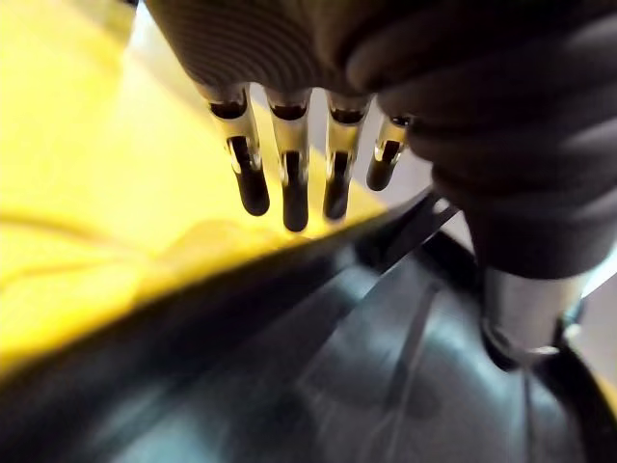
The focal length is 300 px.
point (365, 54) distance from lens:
5 cm
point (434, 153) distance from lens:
6 cm
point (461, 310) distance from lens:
19 cm
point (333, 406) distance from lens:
9 cm
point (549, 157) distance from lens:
5 cm
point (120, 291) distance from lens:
10 cm
